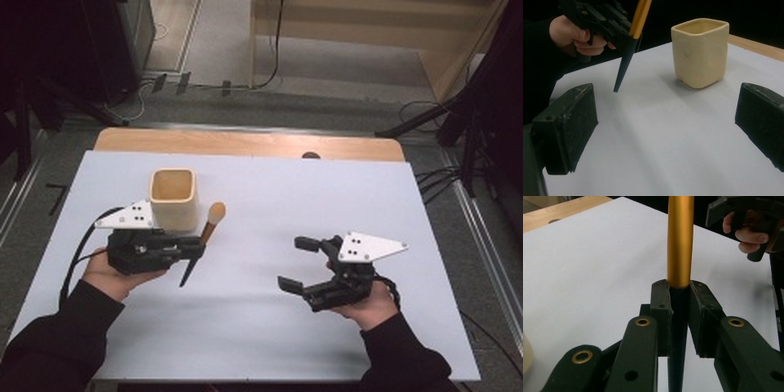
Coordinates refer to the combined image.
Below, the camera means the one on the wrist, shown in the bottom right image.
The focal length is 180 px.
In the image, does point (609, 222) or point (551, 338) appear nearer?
point (551, 338)

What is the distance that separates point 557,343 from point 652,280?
0.179m

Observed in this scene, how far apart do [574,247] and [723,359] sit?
1.154 ft

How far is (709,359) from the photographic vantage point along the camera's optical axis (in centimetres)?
23.3

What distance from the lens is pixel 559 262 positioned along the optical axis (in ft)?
1.013

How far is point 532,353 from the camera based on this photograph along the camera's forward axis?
18.8 cm

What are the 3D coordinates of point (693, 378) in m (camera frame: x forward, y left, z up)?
(0.212, -0.049, -0.102)

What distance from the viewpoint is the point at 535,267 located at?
0.948 ft

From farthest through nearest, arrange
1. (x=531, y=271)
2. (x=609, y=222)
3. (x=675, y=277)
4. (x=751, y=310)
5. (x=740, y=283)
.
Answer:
(x=609, y=222)
(x=740, y=283)
(x=751, y=310)
(x=531, y=271)
(x=675, y=277)

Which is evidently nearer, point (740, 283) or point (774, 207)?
point (774, 207)

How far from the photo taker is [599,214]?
1.515 ft

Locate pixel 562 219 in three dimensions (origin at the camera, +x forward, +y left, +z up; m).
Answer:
(0.411, 0.210, 0.173)

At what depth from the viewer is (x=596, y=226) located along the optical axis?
1.365 feet

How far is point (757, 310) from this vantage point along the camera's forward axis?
32.4 centimetres

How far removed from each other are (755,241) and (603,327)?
0.247 m

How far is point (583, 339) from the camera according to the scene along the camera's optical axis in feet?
0.722

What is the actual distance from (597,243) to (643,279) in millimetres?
135

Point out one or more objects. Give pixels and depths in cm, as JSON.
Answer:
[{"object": "brush handle", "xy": [679, 241], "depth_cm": 7.8}]
